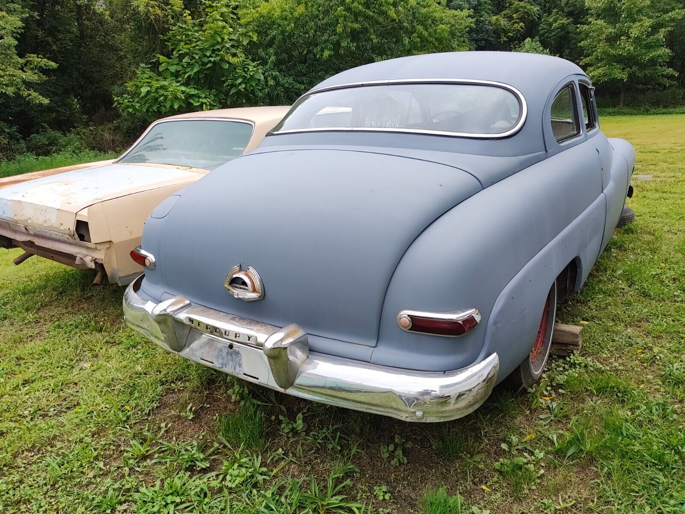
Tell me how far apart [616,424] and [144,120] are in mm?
15986

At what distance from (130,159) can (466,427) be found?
3613 mm

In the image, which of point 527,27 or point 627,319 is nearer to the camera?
point 627,319

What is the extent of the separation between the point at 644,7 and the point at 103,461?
34064 millimetres

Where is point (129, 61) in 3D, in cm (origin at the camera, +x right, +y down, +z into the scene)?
(-732, -674, 1714)

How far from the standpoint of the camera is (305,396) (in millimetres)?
1852

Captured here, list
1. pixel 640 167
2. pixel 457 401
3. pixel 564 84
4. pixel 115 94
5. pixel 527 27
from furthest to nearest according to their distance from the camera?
pixel 527 27, pixel 115 94, pixel 640 167, pixel 564 84, pixel 457 401

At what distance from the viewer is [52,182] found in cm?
357

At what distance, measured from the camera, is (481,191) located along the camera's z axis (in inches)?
80.9

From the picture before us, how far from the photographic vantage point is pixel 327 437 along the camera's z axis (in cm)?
226

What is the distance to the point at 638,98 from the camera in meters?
28.6

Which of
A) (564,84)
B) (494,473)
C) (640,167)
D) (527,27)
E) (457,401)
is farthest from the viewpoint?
(527,27)

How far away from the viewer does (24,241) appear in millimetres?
3500

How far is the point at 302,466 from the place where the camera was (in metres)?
2.11

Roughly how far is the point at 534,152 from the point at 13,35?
1481cm

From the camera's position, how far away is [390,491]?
1.96 metres

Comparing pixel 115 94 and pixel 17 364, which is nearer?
pixel 17 364

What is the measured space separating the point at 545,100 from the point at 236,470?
7.63ft

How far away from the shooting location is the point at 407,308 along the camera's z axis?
1.69m

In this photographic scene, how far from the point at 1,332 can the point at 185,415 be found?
6.28ft

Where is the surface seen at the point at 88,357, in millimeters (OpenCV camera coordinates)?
(-1574, 620, 3090)

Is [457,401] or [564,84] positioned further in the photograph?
[564,84]

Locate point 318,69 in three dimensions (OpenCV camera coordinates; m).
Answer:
(-0.60, -4.70, 12.49)
